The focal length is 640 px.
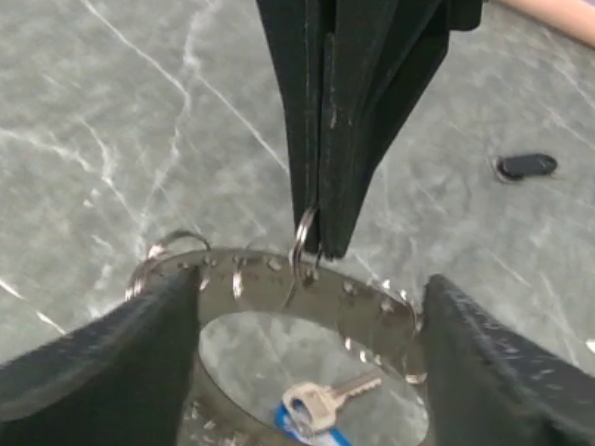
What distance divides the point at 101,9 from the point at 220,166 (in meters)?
0.238

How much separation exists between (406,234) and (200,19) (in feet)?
0.975

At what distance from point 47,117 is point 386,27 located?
36.2 centimetres

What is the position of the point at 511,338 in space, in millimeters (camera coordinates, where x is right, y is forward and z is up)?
(35, 102, -19)

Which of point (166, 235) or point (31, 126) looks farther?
point (31, 126)

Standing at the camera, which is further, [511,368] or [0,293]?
[0,293]

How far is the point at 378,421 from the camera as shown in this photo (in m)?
0.304

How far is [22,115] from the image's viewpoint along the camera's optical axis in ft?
1.479

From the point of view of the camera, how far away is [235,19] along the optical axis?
57.2cm

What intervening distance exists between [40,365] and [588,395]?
0.241ft

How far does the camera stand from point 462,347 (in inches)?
3.93

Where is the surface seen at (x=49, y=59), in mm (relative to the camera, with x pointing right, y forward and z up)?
(-191, 501, 127)

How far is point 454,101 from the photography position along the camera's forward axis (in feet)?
1.662

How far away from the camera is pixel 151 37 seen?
538mm

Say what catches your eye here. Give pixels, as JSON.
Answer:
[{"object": "small silver-bladed key", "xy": [334, 395]}, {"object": "keyring", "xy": [260, 278]}]

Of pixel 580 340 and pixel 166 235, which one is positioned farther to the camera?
pixel 166 235

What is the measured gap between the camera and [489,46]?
0.576 metres

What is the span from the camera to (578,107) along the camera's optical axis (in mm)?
515
